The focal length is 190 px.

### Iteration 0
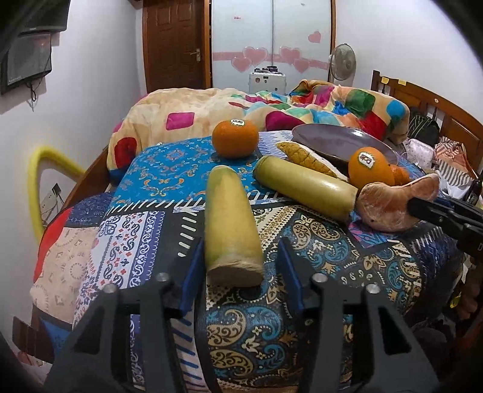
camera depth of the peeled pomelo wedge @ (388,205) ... 13.0 centimetres
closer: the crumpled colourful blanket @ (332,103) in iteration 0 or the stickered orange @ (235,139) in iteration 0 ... the stickered orange
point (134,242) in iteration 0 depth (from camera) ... 13.8 centimetres

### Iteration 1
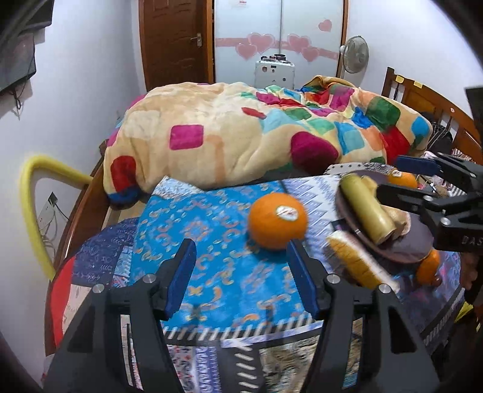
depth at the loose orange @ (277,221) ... 17.4 centimetres
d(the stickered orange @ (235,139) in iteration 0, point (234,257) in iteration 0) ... 17.6 centimetres
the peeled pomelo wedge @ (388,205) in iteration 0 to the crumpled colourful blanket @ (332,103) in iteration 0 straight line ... 85.6 centimetres
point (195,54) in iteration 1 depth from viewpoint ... 183.9 centimetres
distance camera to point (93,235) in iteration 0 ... 26.0 centimetres
